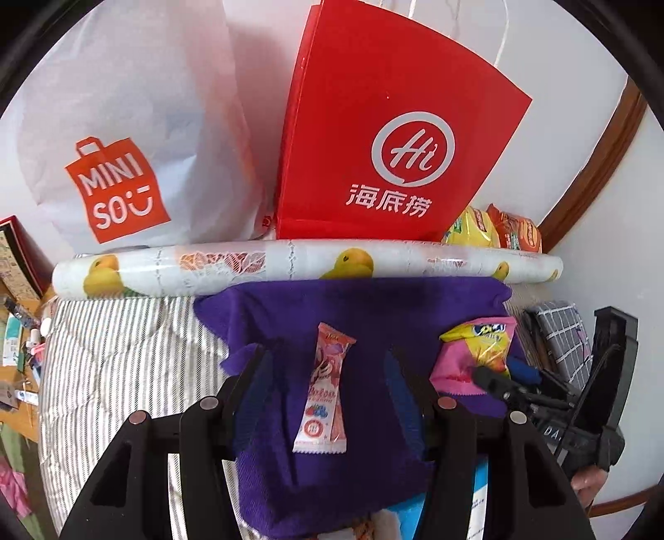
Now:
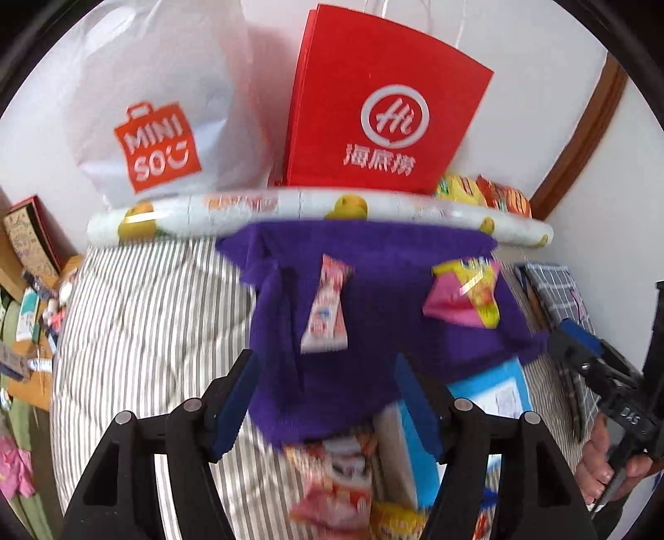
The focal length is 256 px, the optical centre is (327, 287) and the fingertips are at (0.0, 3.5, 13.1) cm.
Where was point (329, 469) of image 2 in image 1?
out of view
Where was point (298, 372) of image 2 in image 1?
[291, 466]
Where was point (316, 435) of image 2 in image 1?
[311, 532]
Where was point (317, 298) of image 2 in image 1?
[312, 388]
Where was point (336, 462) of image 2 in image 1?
out of view
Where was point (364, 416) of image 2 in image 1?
[362, 514]
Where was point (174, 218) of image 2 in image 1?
[143, 278]
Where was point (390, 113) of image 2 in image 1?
[409, 146]
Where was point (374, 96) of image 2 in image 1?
[390, 125]
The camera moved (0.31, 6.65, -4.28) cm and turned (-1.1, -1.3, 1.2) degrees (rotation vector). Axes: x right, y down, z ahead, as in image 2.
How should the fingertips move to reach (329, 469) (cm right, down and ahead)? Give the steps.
Match in image 1: out of view, so can't triangulate
Depth: about 13.9 cm
Right of the camera: about 0.1 cm
Down from the camera: about 12.1 cm
Offset = (right, down, depth) - fingertips = (0.1, 12.1, 13.9) - (0.0, 3.5, 13.1) = (0.1, 8.6, 0.8) cm
Between the fingers? no
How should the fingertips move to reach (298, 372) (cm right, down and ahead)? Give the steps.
Match in image 1: (291, 466)
Lens distortion: too large to triangulate
Depth: about 21.2 cm
Right of the camera: about -2.5 cm
Down from the camera: about 7.3 cm
Offset = (right, down, depth) - fingertips = (-2.5, 7.3, 21.2) - (0.0, 3.5, 13.1) = (-2.5, 3.8, 8.1) cm
Between the fingers? no
